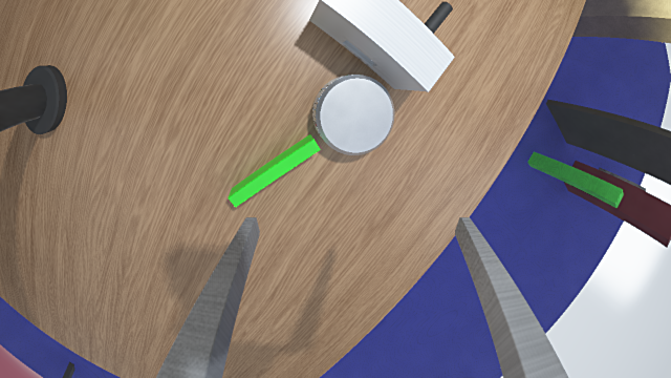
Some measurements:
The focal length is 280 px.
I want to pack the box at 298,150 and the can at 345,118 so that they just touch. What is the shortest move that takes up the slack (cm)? 0.8 centimetres
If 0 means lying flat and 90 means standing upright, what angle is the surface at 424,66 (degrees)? 0 degrees
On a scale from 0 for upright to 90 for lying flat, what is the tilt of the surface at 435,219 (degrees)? 90 degrees
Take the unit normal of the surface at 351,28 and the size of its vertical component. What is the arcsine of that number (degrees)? 1 degree
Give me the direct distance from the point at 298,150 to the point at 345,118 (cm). 5.8 centimetres
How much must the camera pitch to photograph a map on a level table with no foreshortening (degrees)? 24 degrees
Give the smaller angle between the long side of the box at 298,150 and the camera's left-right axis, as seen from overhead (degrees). 31 degrees
